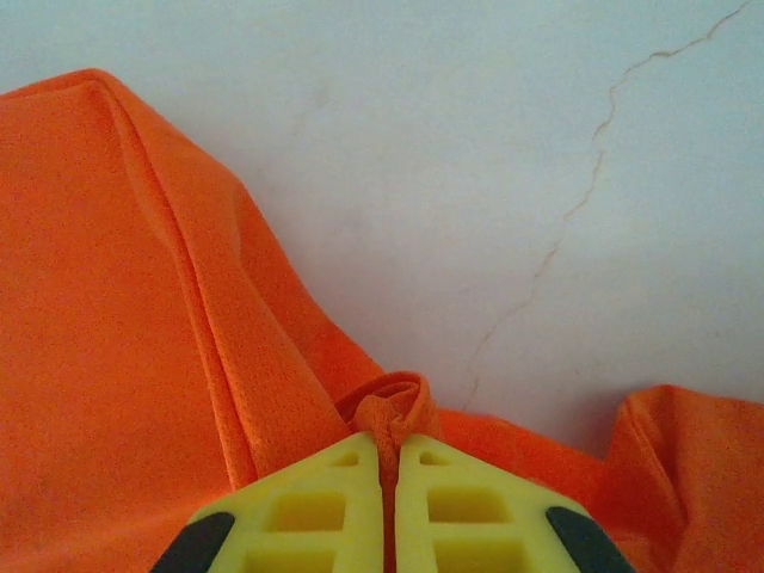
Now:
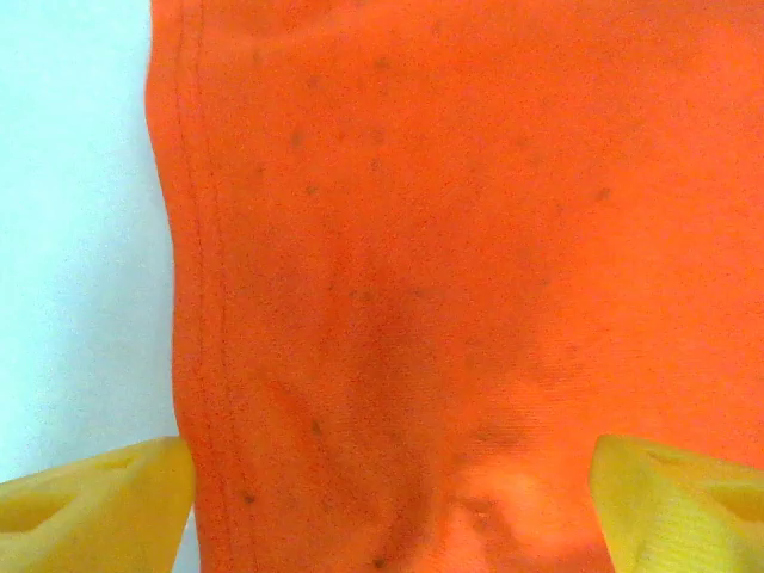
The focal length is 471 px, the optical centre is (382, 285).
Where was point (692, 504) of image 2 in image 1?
on the gripper
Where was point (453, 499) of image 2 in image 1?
out of view
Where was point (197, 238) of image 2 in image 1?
out of view
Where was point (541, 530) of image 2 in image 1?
out of view
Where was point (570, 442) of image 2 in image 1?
out of view
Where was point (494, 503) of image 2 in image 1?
out of view
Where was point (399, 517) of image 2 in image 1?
out of view
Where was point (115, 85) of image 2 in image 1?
out of view
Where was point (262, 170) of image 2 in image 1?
out of view
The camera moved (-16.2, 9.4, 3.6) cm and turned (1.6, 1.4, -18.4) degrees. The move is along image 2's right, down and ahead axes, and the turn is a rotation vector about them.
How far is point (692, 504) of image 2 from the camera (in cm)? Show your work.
In image 1: it moves with the camera, so can't triangulate
Depth by eye ≈ 6.4 cm
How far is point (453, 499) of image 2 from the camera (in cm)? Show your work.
In image 1: out of view, so can't triangulate
Depth by eye ≈ 14.4 cm
